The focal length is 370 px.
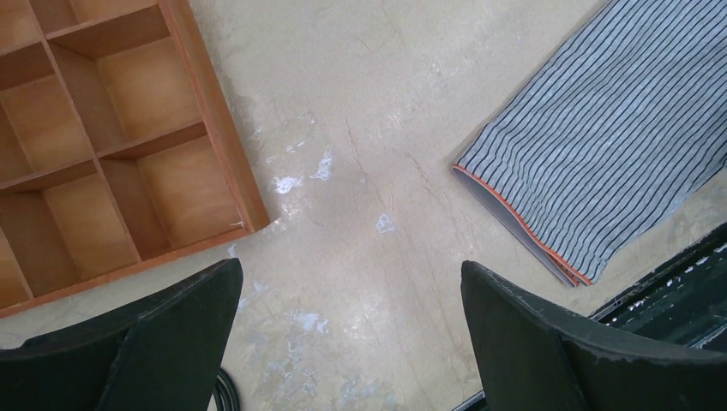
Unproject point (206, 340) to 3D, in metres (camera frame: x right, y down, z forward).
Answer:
(-0.051, 0.042, 0.115)

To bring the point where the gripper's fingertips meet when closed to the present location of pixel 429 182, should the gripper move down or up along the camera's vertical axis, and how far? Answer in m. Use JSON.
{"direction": "up", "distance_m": 0.045}

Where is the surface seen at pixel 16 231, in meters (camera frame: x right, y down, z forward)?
(-0.263, 0.018, 0.274)

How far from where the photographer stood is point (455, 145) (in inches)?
12.36

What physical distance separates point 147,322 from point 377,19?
0.287 meters

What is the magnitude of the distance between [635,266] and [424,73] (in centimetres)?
25.6

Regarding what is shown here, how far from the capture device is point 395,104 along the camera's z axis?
1.012ft

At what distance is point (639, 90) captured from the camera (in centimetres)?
31.2

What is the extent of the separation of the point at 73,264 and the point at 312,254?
0.203 meters

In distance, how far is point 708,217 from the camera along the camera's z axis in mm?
327

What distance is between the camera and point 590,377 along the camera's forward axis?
62 millimetres

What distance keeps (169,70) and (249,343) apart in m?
0.243

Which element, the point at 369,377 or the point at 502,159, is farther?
the point at 369,377

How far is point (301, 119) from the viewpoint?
30.9 centimetres

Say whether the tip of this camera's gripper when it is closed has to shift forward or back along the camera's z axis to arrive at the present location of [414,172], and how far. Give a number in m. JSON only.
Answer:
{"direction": "forward", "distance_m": 0.167}

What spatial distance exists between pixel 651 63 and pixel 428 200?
221 millimetres

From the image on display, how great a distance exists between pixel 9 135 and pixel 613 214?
0.511 metres

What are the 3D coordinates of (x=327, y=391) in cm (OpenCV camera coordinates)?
(-3.8, 17.0, 33.8)

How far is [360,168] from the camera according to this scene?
314 millimetres

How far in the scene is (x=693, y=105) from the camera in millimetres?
315

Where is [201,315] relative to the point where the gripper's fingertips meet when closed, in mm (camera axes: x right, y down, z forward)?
(-43, 8, -36)

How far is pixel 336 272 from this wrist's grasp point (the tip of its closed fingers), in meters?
0.181

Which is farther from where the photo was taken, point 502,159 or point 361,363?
point 361,363

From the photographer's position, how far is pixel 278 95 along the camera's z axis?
0.306 meters

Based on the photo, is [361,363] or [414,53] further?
[361,363]
